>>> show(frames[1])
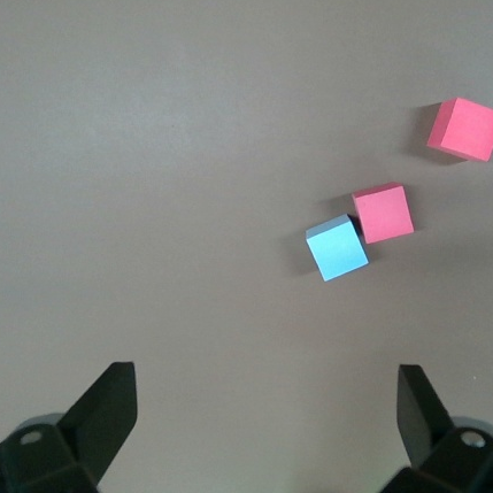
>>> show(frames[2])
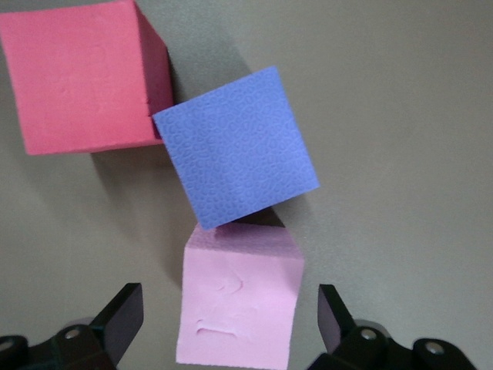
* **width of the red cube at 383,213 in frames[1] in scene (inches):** 2.4
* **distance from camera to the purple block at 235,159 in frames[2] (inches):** 5.5
